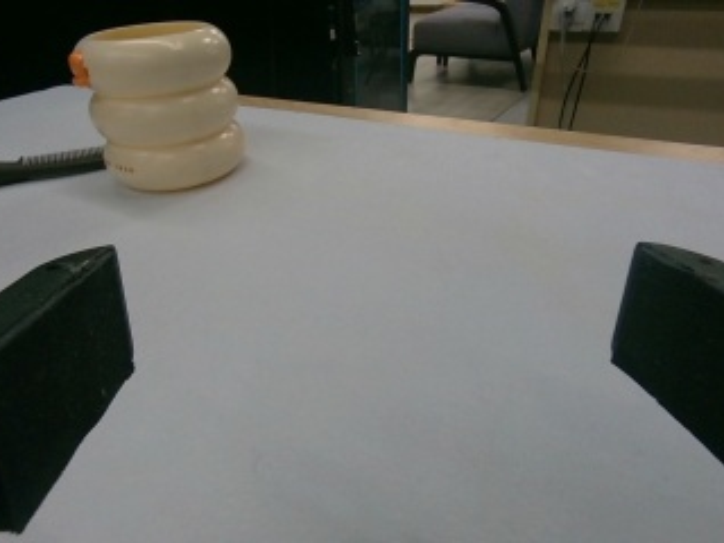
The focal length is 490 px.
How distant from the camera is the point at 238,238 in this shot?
0.283 meters

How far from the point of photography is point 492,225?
28.6cm

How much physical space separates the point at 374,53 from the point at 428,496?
191.4cm

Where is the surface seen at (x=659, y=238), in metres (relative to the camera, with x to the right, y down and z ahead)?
(0.155, -0.017, 0.264)

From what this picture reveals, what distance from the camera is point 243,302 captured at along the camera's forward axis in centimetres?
23.2

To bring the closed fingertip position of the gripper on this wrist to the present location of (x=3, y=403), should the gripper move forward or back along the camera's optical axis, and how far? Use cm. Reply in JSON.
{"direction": "back", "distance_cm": 5.8}

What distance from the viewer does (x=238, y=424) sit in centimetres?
17.2

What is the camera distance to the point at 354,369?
19.3cm

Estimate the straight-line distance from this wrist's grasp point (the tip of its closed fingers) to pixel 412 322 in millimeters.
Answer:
106

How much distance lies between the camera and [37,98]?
1.977ft

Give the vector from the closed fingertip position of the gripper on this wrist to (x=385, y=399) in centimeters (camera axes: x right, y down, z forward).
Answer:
(0.6, 4.0, 6.7)

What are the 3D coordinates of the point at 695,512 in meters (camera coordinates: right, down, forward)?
(0.093, 0.067, 0.142)

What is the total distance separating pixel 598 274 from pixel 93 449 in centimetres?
22.6

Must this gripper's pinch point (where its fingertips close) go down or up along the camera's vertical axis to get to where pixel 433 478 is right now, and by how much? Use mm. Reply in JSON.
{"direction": "down", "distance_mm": 58}

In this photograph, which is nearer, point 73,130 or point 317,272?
point 317,272

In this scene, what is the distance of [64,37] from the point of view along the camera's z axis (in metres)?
1.240

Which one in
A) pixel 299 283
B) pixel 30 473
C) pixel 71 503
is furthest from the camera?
pixel 299 283

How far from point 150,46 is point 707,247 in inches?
12.93

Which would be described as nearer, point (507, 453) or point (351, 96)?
point (507, 453)

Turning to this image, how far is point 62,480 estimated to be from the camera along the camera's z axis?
154 mm

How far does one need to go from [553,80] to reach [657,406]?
1.452m

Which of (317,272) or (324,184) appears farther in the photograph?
(324,184)

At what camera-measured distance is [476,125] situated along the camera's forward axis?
501 mm

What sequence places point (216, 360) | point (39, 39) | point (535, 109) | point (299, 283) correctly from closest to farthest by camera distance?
1. point (216, 360)
2. point (299, 283)
3. point (39, 39)
4. point (535, 109)

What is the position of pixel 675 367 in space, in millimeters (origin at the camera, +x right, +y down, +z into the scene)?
(51, 16, 82)

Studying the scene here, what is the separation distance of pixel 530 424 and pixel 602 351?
50 millimetres

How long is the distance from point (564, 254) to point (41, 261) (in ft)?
0.932
